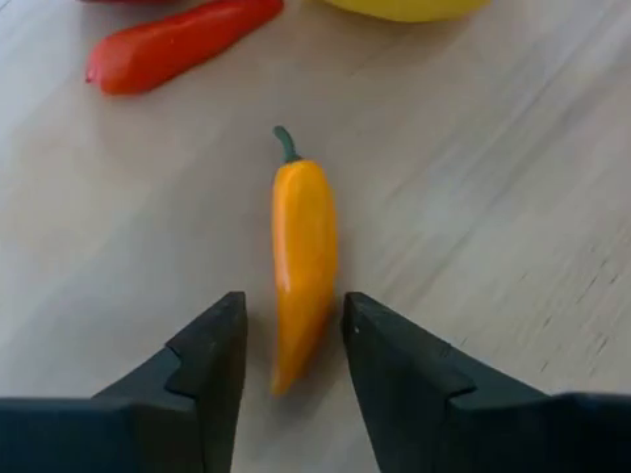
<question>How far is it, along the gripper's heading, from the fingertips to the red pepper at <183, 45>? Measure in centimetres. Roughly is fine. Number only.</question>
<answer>3</answer>
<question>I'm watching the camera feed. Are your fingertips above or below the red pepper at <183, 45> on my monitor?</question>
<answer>below</answer>
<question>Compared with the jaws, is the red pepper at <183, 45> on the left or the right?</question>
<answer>left</answer>
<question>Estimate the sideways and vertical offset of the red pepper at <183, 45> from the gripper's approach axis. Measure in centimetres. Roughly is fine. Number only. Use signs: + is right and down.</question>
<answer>-3, -7</answer>
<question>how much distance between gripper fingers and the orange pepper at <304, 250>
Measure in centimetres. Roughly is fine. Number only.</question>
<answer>2</answer>
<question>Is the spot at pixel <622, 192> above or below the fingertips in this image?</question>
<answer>above</answer>
